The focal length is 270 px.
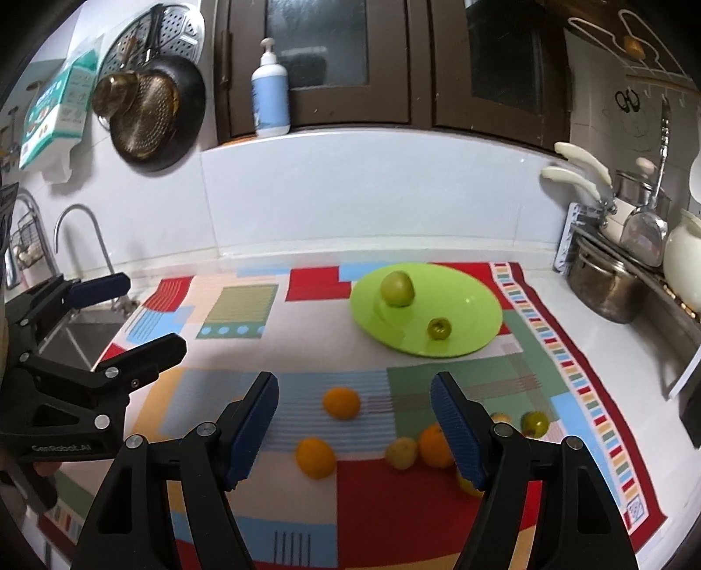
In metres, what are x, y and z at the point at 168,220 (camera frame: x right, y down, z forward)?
(-0.369, -0.160, 0.423)

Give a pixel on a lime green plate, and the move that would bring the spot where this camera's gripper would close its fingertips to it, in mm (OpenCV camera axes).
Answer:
(472, 307), offset (175, -28, 246)

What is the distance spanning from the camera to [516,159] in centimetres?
38.4

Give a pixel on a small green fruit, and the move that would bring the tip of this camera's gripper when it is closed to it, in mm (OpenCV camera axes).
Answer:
[534,423], offset (173, 81, 70)

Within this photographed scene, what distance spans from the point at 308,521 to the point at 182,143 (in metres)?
0.536

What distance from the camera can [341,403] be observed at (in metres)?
0.235

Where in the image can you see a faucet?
(100, 236)

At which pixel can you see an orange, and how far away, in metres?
(314,457), 0.188 metres

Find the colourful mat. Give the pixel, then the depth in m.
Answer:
[394,518], 0.162 m

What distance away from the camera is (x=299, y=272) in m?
0.468

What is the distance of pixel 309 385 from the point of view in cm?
28.2

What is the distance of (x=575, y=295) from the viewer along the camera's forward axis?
41.3 centimetres

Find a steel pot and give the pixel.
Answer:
(605, 285)

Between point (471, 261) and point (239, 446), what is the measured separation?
0.507 metres

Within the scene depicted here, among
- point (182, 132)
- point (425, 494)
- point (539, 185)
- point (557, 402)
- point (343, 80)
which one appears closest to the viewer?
point (425, 494)

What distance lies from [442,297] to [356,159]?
0.851 feet

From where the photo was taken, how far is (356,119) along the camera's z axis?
16.05 inches

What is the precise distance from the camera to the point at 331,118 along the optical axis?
15.93 inches

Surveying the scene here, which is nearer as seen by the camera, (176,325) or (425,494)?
(425,494)

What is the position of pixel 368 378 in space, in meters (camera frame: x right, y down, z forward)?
(0.015, 0.085, 0.290)

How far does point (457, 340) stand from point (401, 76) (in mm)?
459

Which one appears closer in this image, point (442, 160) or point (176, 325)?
point (176, 325)

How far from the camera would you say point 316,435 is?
9.11 inches
